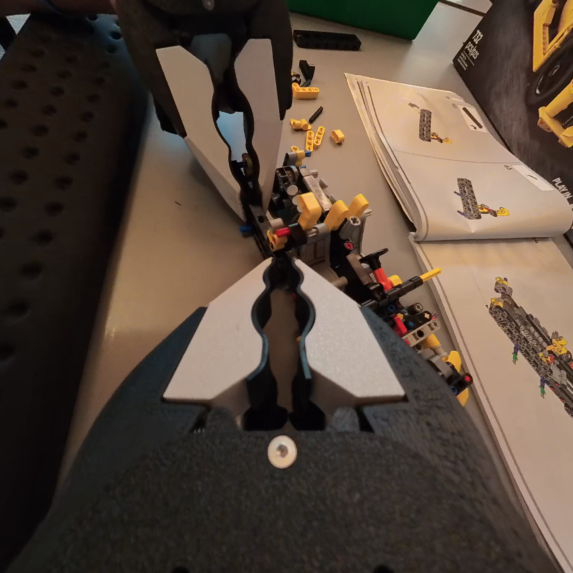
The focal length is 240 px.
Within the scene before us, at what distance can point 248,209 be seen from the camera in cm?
18.1

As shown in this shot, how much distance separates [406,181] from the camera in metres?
0.243

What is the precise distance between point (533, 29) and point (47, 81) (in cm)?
54.0

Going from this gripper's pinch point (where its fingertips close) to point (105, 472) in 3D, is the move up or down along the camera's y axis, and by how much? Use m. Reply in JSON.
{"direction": "down", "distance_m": 0.054}

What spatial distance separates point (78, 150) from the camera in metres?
0.168

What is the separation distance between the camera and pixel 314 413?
0.508 feet

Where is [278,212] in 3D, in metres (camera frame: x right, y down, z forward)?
(-0.006, -0.056, 0.184)

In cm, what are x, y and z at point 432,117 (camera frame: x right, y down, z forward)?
(19.6, -22.7, 32.4)

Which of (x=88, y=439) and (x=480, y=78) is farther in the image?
(x=480, y=78)

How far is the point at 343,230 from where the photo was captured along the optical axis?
155mm

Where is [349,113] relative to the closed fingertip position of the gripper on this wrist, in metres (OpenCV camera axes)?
(0.077, -0.196, 0.141)

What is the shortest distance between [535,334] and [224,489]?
0.295 metres

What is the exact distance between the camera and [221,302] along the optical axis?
0.098 m

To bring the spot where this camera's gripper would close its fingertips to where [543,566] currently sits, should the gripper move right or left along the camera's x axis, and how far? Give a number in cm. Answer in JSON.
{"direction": "right", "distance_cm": 4.3}

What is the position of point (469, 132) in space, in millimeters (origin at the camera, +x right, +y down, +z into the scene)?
(251, -212, 331)

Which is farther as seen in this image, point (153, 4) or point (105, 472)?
point (153, 4)

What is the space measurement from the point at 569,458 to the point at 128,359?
1.049ft

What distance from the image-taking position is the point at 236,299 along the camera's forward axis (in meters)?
0.100

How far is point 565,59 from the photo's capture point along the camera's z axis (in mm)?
280

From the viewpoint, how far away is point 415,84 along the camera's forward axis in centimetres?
35.6

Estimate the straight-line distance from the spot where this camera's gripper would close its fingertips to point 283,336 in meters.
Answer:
0.054

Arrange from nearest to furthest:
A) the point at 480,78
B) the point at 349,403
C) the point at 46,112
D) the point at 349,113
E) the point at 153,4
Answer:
the point at 349,403 → the point at 153,4 → the point at 46,112 → the point at 349,113 → the point at 480,78

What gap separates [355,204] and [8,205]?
20.8cm

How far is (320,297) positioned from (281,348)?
0.258 feet

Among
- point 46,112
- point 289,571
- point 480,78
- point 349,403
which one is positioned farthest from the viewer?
point 480,78

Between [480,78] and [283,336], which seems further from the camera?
[480,78]

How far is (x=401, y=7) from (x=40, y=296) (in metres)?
0.579
